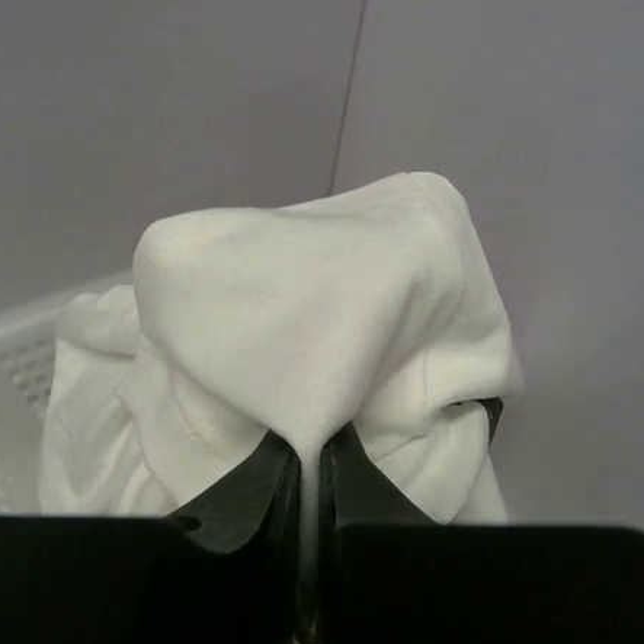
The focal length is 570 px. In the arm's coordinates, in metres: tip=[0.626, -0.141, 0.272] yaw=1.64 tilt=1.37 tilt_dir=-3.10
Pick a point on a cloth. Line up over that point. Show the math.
Cloth: at (307, 319)
Where the gripper would land: (318, 420)
Gap right in the image: about -0.005 m
Gap up in the image: about 0.012 m
Image right, in the arm's axes = (cos(yaw), sin(yaw)) = (cos(1.64), sin(1.64)) = (-0.069, 0.998)
Image up, in the arm's axes = (-sin(yaw), cos(yaw)) = (-0.998, -0.069)
Move = gap right * image right + gap up * image up = -0.005 * (-0.069, 0.998) + 0.012 * (-0.998, -0.069) = (-0.012, -0.006) m
New position = tip + move = (0.626, -0.141) + (-0.012, -0.006) = (0.614, -0.147) m
Length of the move = sqrt((-0.012)^2 + (-0.006)^2) = 0.013 m
Lined up already (within 0.02 m)? 0.013 < 0.02, so yes
